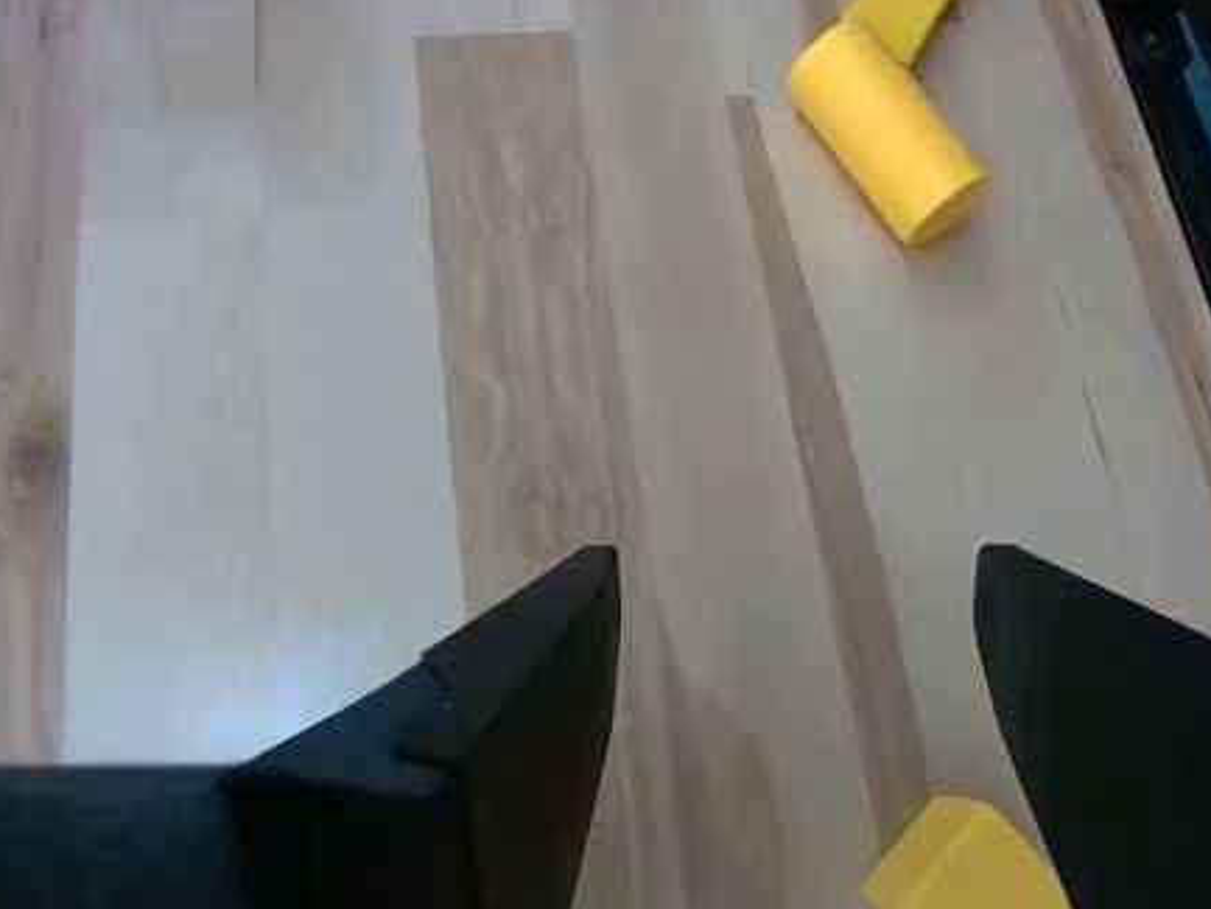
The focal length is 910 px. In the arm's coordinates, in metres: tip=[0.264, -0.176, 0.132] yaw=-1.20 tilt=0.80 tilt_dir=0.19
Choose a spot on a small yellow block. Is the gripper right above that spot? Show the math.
Small yellow block: at (960, 879)
Spot straight below the gripper: (665, 727)
Gap right in the image ≈ 0.058 m
Gap up in the image ≈ -0.032 m
Image right, in the arm's axes = (cos(yaw), sin(yaw)) = (cos(-1.20), sin(-1.20)) = (0.362, -0.932)
Image up, in the arm's axes = (-sin(yaw), cos(yaw)) = (0.932, 0.362)
Move = gap right × image right + gap up × image up = 0.058 × (0.362, -0.932) + (-0.032) × (0.932, 0.362) = (-0.009, -0.066) m
Goal = tip + move = (0.264, -0.176) + (-0.009, -0.066) = (0.255, -0.242) m
Distance to move = √((-0.009)² + (-0.066)²) = 0.067 m
Lined up (within 0.02 m)? 0.067 ≥ 0.02, so no
